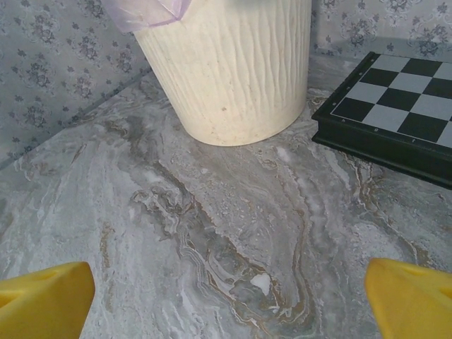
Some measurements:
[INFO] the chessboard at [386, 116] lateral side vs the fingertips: right
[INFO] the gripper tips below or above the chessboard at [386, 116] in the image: below
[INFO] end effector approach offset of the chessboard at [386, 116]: 257 millimetres
